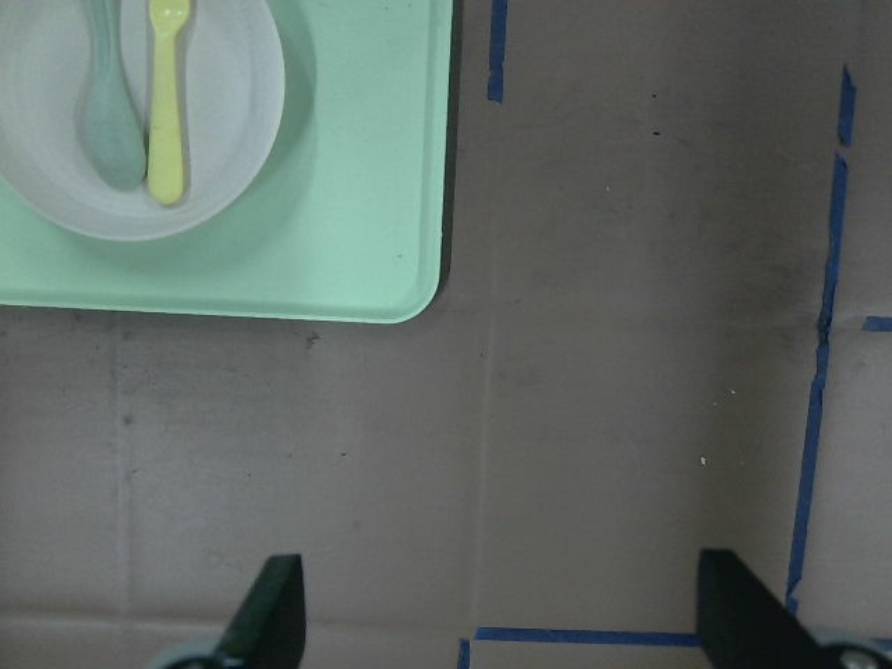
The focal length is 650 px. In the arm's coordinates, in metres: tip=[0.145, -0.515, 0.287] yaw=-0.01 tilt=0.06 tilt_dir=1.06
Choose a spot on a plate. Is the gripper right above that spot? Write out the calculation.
Plate: at (230, 45)
Going straight down, the gripper lands at: (458, 400)
Gap right in the picture ≈ -0.141 m
Gap up in the picture ≈ 0.234 m
Picture right, in the arm's axes = (cos(yaw), sin(yaw)) = (cos(-0.01), sin(-0.01)) = (1.000, -0.010)
Picture up, in the arm's axes = (-sin(yaw), cos(yaw)) = (0.010, 1.000)
Move = gap right * picture right + gap up * picture up = -0.141 * (1.000, -0.010) + 0.234 * (0.010, 1.000) = (-0.139, 0.235) m
New position = tip + move = (0.145, -0.515) + (-0.139, 0.235) = (0.006, -0.280) m
Length of the move = sqrt((-0.139)^2 + 0.235^2) = 0.273 m
Lined up (within 0.02 m)? 0.273 >= 0.02, so no
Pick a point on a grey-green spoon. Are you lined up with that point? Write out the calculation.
Grey-green spoon: at (113, 133)
Going straight down, the gripper lands at: (458, 400)
Gap right in the picture ≈ -0.218 m
Gap up in the picture ≈ 0.180 m
Picture right, in the arm's axes = (cos(yaw), sin(yaw)) = (cos(-0.01), sin(-0.01)) = (1.000, -0.010)
Picture up, in the arm's axes = (-sin(yaw), cos(yaw)) = (0.010, 1.000)
Move = gap right * picture right + gap up * picture up = -0.218 * (1.000, -0.010) + 0.180 * (0.010, 1.000) = (-0.216, 0.182) m
New position = tip + move = (0.145, -0.515) + (-0.216, 0.182) = (-0.071, -0.333) m
Length of the move = sqrt((-0.216)^2 + 0.182^2) = 0.282 m
Lined up (within 0.02 m)? 0.282 >= 0.02, so no
